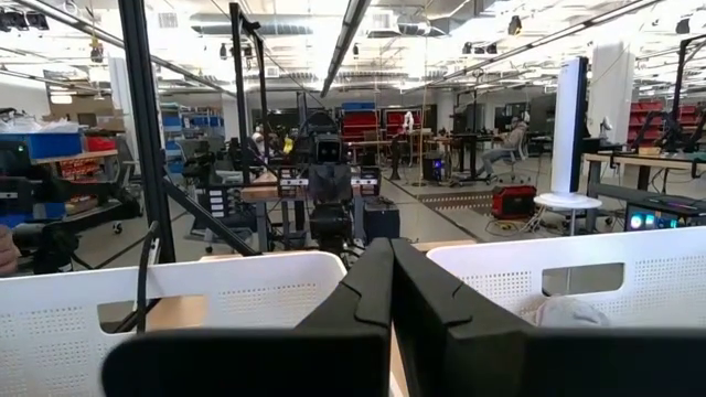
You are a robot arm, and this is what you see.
- If I drew a straight line from the point at x=292, y=285 to the point at x=157, y=124, how long would it be?
Options: 59.0 centimeters | 108.5 centimeters
- 59.0 centimeters
- between the point at x=24, y=287 and the point at x=169, y=229 which is further from camera
Options: the point at x=24, y=287 | the point at x=169, y=229
- the point at x=169, y=229
- Report the depth value at the point at x=157, y=124.
Options: 112.7 centimeters | 72.2 centimeters
- 72.2 centimeters
